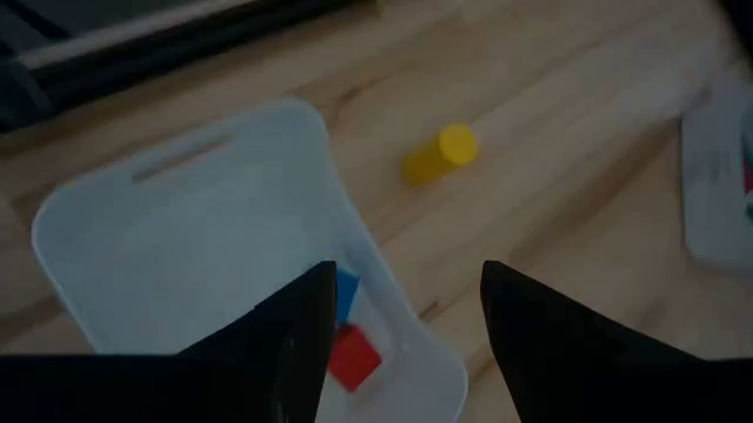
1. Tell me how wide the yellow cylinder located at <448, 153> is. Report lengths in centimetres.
2.4cm
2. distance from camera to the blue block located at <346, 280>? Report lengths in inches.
9.4in
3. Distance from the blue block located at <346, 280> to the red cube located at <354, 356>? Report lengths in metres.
0.048m
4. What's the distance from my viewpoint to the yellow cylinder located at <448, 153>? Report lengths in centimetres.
25.8cm
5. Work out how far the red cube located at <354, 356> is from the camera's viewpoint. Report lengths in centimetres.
23.6cm
